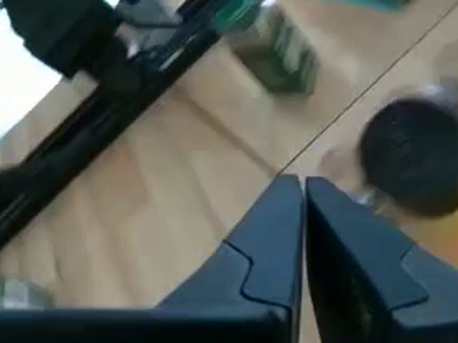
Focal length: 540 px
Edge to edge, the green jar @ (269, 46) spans 5.1 centimetres.
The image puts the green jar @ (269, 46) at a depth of 42.0 centimetres.
